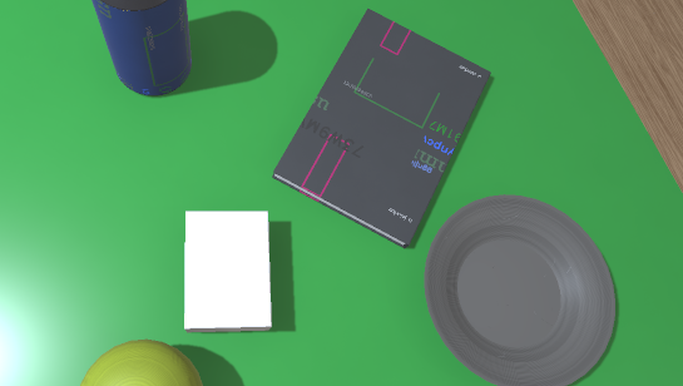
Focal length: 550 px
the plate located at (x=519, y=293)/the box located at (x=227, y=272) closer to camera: box
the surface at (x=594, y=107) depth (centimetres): 55
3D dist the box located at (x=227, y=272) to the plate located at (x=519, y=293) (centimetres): 24
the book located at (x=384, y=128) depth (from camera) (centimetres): 49
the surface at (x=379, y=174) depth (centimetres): 47
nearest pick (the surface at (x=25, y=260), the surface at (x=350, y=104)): surface at (x=25, y=260)
